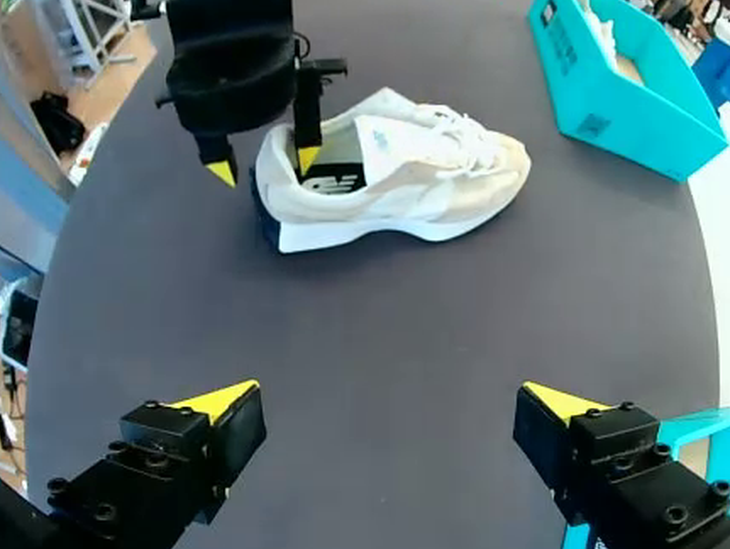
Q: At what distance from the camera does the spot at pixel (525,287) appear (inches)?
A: About 14.1 in from the camera.
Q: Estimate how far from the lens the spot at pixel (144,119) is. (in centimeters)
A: Maybe 38.4 cm.
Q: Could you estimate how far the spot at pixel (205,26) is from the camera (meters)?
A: Roughly 0.140 m from the viewpoint.
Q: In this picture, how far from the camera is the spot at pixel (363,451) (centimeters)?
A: 29.8 cm, roughly.
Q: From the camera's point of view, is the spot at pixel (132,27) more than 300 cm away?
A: No.
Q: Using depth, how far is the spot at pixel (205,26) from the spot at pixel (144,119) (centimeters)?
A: Approximately 33.5 cm.
